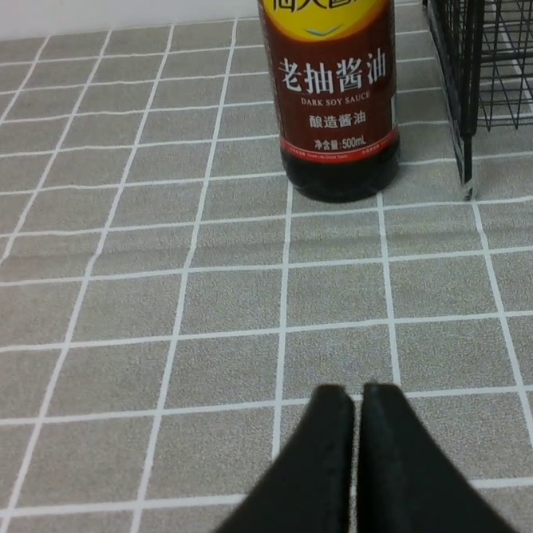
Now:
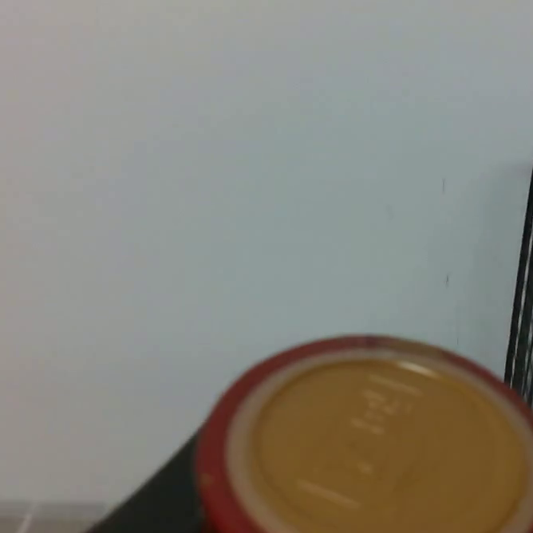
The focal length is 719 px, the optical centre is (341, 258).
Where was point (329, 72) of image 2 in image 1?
out of view
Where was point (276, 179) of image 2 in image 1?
out of view
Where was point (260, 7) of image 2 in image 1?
out of view
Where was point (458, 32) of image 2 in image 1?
out of view
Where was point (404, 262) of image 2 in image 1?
out of view
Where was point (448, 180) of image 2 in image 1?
out of view
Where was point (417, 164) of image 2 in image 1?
out of view
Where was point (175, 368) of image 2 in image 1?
out of view
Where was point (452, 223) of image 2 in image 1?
out of view
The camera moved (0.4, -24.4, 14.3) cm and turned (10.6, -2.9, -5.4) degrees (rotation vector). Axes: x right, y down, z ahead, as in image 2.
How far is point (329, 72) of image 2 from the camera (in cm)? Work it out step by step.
Same point in image 1: out of view, so can't triangulate
Depth by eye ≈ 30.2 cm
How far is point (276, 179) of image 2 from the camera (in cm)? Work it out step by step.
Same point in image 1: out of view, so can't triangulate
Depth by eye ≈ 33.0 cm
